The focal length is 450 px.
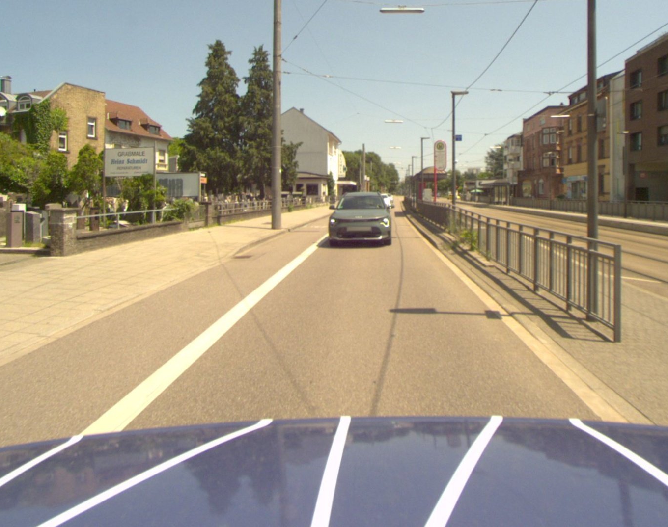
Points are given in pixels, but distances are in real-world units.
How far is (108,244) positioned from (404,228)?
12209mm

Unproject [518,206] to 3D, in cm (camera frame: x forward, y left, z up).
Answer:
(4427, -1875, 580)

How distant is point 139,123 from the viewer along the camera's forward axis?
52.4 meters

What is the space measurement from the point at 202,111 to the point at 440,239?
35.2 metres

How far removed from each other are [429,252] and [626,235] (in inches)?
434

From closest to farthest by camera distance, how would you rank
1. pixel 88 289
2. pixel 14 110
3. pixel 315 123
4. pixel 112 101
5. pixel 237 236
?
pixel 88 289, pixel 237 236, pixel 14 110, pixel 112 101, pixel 315 123

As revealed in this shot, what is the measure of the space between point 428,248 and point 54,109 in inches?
1682

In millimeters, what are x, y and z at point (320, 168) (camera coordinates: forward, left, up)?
(62884, 1869, 13782)

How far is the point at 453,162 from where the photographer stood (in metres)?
14.1

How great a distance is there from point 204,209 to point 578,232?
52.4 feet

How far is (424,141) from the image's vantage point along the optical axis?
25599mm

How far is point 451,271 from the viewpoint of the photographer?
9.35 m

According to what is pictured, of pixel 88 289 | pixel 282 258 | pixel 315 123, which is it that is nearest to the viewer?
pixel 88 289

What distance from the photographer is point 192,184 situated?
17833 mm

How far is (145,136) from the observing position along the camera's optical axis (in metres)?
51.6

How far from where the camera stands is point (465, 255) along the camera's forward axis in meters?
10.7

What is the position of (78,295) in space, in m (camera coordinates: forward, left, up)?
(7.45, 4.08, -0.47)

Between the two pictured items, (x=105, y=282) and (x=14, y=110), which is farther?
(x=14, y=110)

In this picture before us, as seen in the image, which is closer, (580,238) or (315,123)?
(580,238)

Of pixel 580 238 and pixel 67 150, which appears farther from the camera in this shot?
pixel 67 150

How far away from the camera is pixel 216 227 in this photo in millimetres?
18518

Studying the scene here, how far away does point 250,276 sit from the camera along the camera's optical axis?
9.24 m

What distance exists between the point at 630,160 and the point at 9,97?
195 ft
